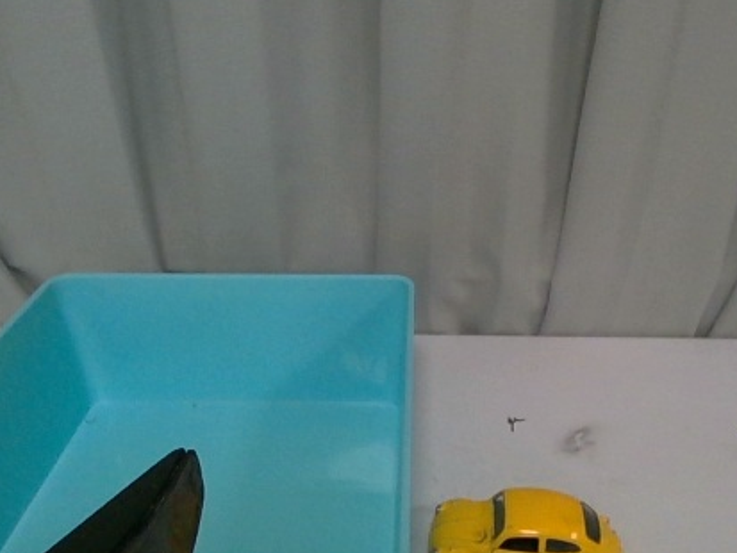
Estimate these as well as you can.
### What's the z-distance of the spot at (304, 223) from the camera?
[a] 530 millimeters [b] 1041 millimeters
a

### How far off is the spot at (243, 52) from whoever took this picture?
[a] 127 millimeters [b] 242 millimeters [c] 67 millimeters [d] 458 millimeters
d

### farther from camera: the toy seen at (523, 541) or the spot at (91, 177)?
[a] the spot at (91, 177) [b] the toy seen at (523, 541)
a

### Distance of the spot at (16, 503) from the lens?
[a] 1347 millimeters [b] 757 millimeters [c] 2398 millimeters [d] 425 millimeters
d

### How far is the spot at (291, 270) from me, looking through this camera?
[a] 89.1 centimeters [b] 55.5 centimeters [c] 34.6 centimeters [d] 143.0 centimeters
b

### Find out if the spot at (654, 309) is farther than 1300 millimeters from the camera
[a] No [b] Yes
a

